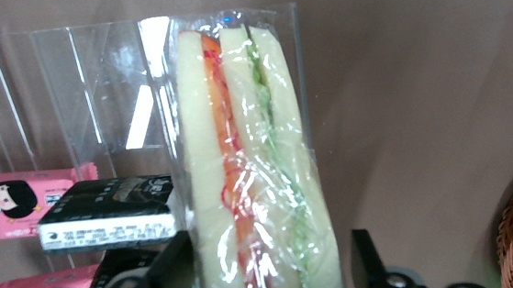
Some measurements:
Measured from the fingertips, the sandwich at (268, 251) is 3.7 centimeters away.
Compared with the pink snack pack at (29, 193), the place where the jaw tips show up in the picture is lower.
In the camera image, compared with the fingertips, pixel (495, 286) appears lower.
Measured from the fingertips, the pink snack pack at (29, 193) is 22.4 centimeters away.
